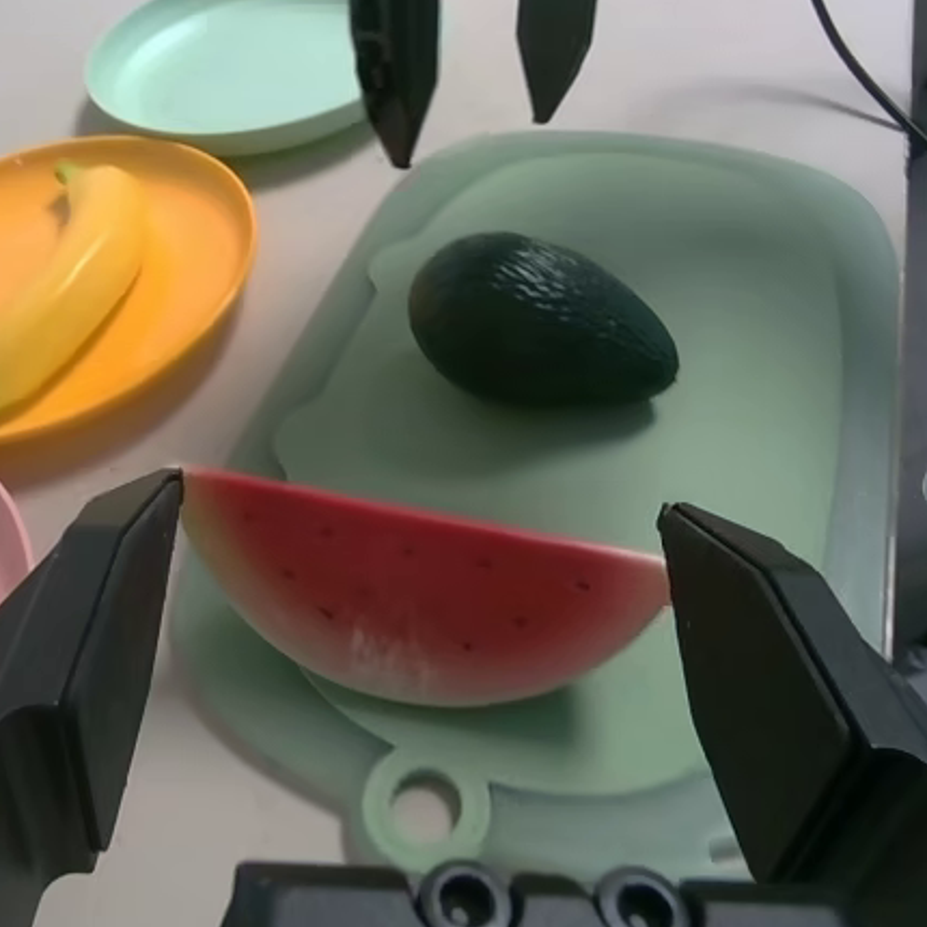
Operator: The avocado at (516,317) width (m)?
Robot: 0.056 meters
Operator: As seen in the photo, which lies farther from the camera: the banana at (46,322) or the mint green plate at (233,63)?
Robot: the mint green plate
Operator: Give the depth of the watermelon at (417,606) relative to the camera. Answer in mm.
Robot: 216 millimeters
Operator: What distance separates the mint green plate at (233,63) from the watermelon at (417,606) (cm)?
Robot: 39.7 centimeters
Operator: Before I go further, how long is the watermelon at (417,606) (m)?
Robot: 0.108 meters
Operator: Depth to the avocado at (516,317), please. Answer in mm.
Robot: 282 millimeters
